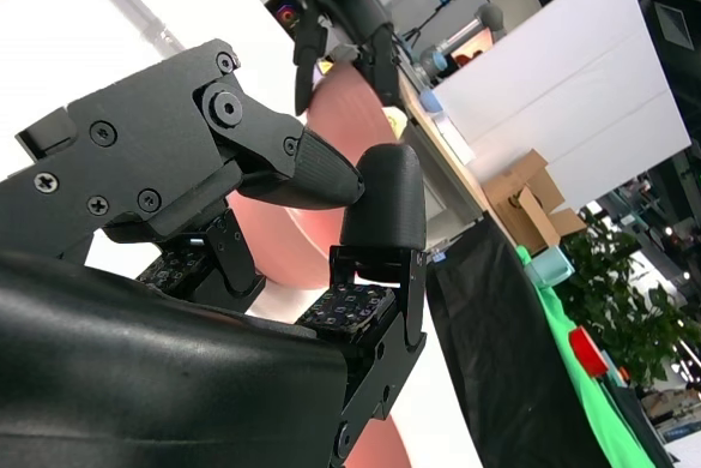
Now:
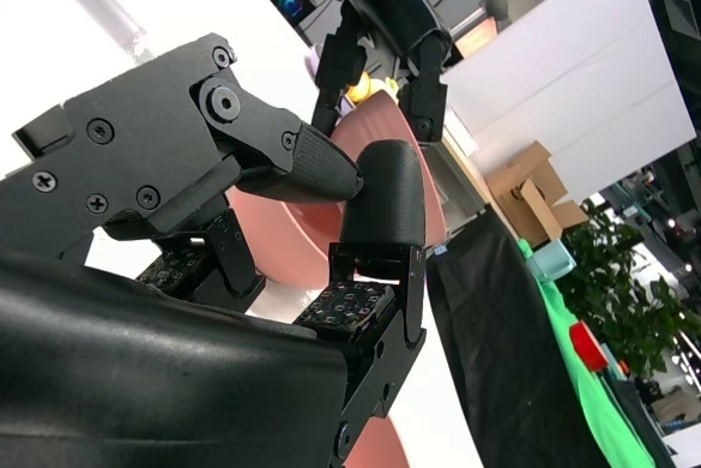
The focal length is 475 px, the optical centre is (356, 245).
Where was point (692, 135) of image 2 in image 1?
[686, 143]
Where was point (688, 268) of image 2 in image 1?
[686, 276]
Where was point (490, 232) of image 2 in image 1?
[489, 239]
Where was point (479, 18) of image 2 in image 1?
[475, 29]
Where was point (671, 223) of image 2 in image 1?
[668, 231]
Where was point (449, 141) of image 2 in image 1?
[446, 149]
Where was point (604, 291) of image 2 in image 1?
[603, 299]
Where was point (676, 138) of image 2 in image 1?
[671, 146]
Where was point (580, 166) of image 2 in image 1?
[577, 174]
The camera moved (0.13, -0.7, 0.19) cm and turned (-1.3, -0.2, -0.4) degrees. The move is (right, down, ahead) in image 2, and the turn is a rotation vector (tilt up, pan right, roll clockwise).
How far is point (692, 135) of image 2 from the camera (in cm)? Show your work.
In image 1: (686, 143)
Lens distortion: small
With the camera's turn undone = (686, 143) rotated by (1.3, 0.2, 0.4) degrees = (691, 134)
Shift in x = 691 - 692 = -1 px, too small to triangulate
Estimated depth ~ 226.4 cm
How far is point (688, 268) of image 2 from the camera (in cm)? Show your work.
In image 1: (686, 276)
Lens distortion: small
With the camera's turn undone = (686, 276) rotated by (1.3, 0.2, 0.4) degrees = (688, 268)
Shift in x = 688 - 688 = 0 px, too small to triangulate
Estimated depth ~ 427.8 cm
